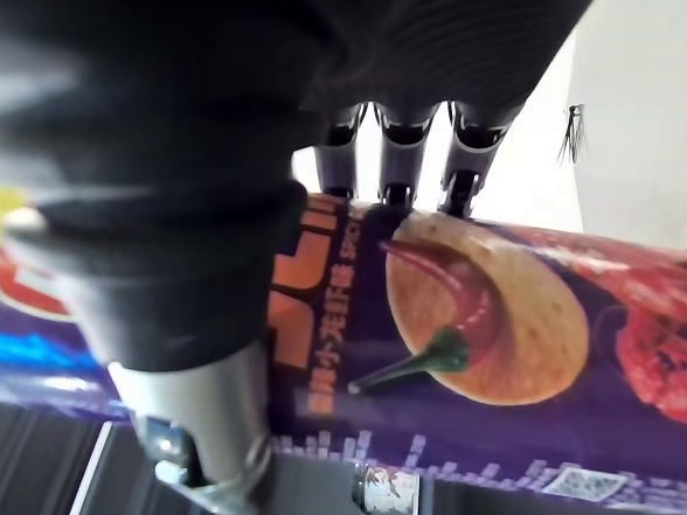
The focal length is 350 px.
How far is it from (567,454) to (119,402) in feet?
0.364

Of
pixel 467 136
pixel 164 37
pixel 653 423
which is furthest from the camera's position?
pixel 467 136

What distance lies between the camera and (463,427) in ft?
0.275

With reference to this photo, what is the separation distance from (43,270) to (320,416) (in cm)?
6.2

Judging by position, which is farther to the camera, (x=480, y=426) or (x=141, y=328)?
(x=480, y=426)

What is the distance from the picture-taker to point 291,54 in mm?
48

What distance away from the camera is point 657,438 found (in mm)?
83

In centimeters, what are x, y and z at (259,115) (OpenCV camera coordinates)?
(-1.1, -1.9, 4.8)

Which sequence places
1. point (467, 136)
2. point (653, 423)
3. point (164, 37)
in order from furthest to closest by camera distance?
point (467, 136) > point (653, 423) > point (164, 37)

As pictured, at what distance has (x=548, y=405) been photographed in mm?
85

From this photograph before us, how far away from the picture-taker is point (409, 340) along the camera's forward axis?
88 mm

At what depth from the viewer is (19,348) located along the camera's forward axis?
0.271 feet

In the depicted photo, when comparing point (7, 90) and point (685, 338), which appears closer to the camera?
point (7, 90)

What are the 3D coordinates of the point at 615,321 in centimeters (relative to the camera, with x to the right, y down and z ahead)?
(7.1, 1.7, 9.3)

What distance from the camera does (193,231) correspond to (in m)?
0.048

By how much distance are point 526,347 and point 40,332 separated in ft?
0.394

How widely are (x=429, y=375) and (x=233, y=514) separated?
0.057 metres

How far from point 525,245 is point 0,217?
0.453 feet

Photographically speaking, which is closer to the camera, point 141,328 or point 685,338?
point 141,328

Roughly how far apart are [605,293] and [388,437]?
0.070m

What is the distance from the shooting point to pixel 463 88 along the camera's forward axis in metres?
0.076

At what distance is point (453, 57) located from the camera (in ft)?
0.218

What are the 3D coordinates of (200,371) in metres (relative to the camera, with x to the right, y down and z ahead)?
(-0.025, 0.020, 0.061)
